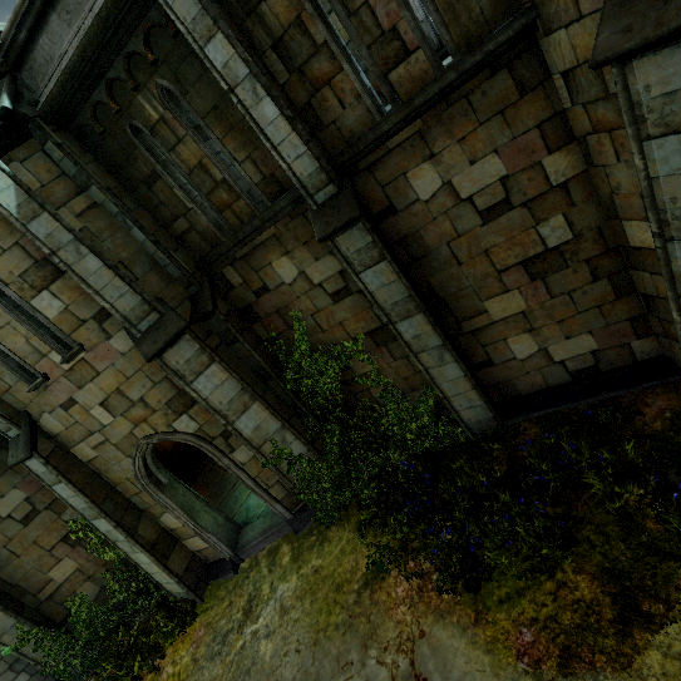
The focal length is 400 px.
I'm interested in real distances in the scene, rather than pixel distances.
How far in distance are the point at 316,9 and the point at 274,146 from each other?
5.95ft

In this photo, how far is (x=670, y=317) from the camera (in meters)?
6.13

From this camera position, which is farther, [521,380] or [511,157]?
[521,380]

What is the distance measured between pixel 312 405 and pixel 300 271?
3.23 meters

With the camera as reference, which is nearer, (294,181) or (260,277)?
(294,181)

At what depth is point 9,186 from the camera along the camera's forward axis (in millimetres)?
6370

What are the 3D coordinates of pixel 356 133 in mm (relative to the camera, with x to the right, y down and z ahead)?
(248, -3205, 6053)

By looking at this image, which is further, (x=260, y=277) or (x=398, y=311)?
(x=260, y=277)

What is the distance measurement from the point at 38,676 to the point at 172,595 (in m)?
4.39

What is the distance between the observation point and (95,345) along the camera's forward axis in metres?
7.72

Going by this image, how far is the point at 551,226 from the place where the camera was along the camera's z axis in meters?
6.12

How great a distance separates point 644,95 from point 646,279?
10.2 ft

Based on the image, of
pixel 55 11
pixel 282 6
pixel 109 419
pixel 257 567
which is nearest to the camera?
pixel 282 6

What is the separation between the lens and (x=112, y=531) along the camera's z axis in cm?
921

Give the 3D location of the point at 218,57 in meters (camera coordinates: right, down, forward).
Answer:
(-1.70, -3.95, 5.35)

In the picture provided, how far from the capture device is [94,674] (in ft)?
33.3

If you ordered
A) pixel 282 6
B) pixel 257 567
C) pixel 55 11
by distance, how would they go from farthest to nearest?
pixel 257 567, pixel 55 11, pixel 282 6

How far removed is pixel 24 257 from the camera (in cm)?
693

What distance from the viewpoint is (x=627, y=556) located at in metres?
5.48

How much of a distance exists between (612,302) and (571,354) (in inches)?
44.9

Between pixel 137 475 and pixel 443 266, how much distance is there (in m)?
7.79

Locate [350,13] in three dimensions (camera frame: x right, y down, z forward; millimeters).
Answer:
(131, -4348, 5116)

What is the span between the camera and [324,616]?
7.60m
